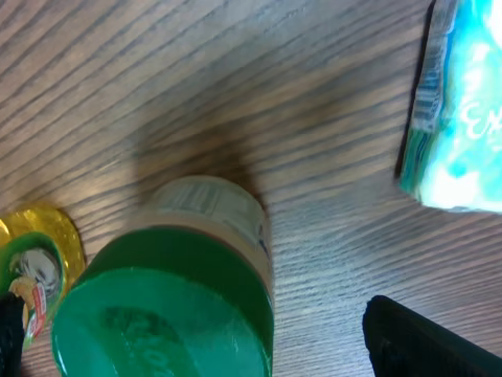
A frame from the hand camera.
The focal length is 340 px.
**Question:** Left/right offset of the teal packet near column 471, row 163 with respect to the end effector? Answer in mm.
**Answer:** 93 mm right.

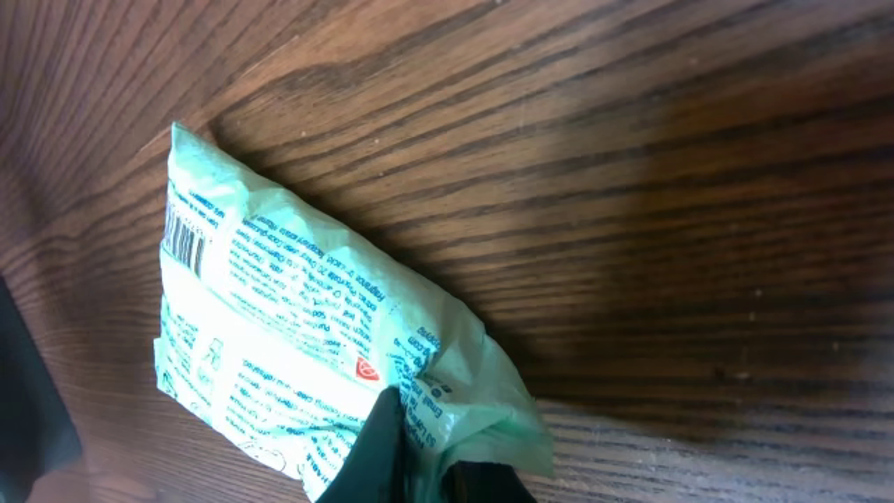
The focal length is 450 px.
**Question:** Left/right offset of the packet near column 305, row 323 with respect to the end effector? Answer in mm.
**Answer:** 34 mm left.

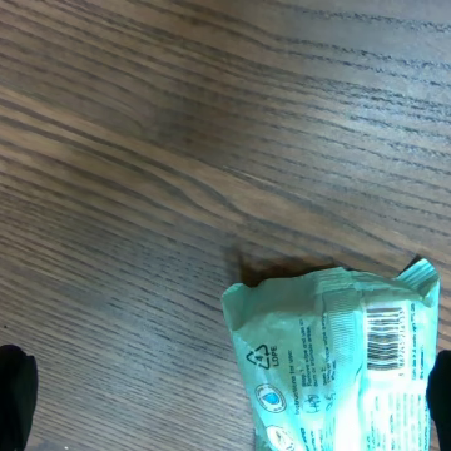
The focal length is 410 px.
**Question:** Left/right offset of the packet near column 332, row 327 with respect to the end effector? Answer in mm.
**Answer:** 41 mm right.

